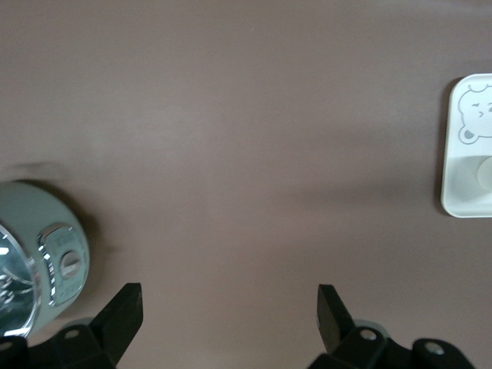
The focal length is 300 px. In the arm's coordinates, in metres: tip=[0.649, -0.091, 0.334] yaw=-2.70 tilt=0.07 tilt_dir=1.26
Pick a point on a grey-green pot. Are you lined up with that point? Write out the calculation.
Grey-green pot: pixel (35, 258)
Spot straight below the gripper: (251, 197)
Gap right in the image ≈ -0.288 m
Gap up in the image ≈ -0.059 m
Image right, in the arm's axes = (cos(yaw), sin(yaw)) = (cos(-2.70), sin(-2.70)) = (-0.904, -0.427)
Image up, in the arm's axes = (-sin(yaw), cos(yaw)) = (0.427, -0.904)
Move = gap right * image right + gap up * image up = -0.288 * (-0.904, -0.427) + (-0.059) * (0.427, -0.904) = (0.235, 0.176) m
Goal = tip + move = (0.649, -0.091) + (0.235, 0.176) = (0.884, 0.085) m
Distance to move = sqrt(0.235^2 + 0.176^2) = 0.294 m
Lined up (within 0.02 m)? 0.294 >= 0.02, so no
